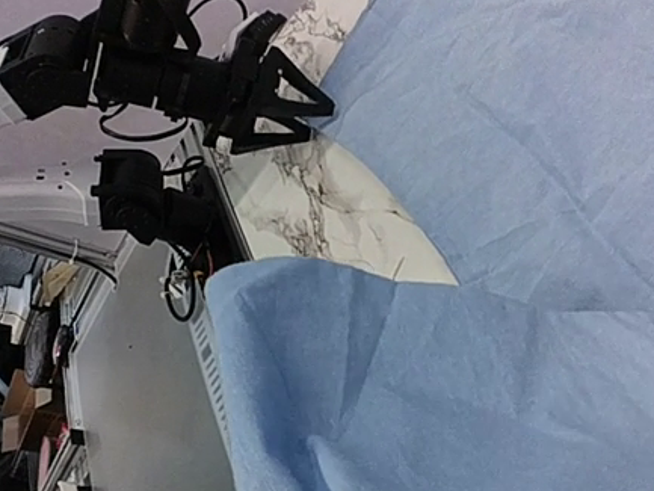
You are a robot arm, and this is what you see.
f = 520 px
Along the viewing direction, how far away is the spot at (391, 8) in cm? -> 49.0 centimeters
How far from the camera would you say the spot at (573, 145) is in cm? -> 31.1 centimeters
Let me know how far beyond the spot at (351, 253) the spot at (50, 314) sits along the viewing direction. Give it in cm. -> 82.2 centimeters
